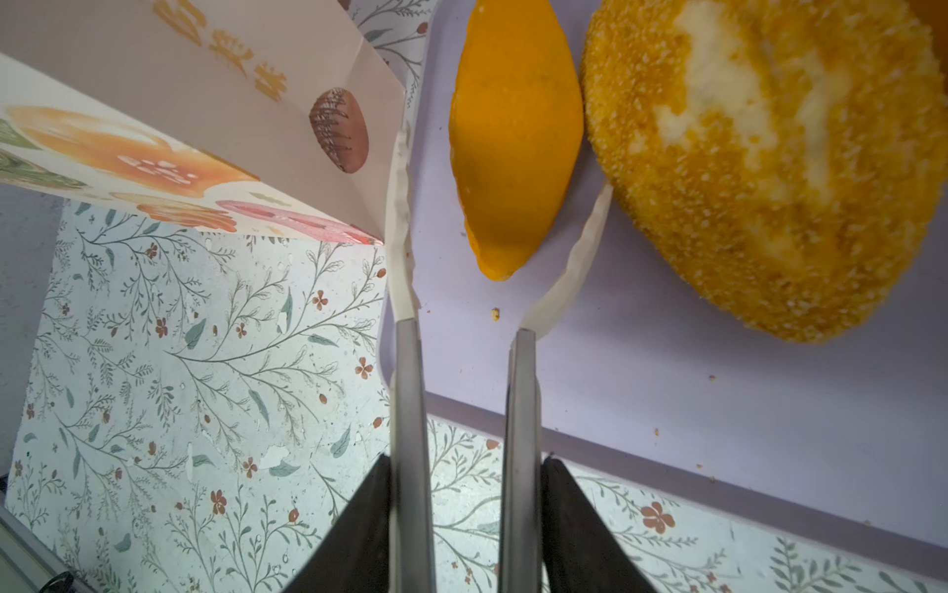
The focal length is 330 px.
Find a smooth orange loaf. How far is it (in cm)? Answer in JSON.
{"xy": [515, 139], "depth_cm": 16.1}
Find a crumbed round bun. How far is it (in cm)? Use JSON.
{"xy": [769, 169], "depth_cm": 10.9}
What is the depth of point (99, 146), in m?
0.134
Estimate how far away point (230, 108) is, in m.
0.141
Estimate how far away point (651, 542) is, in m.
0.169
